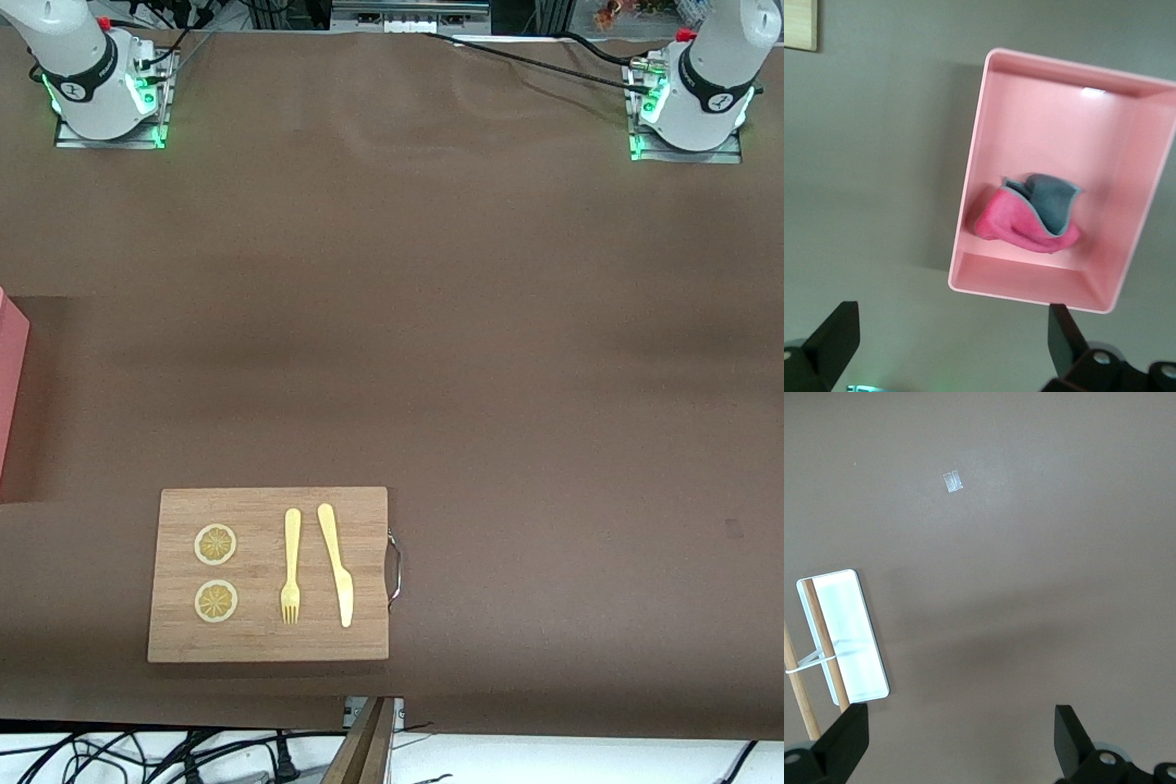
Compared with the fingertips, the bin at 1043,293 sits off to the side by 113 millimetres right.
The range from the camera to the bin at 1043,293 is 484 millimetres.
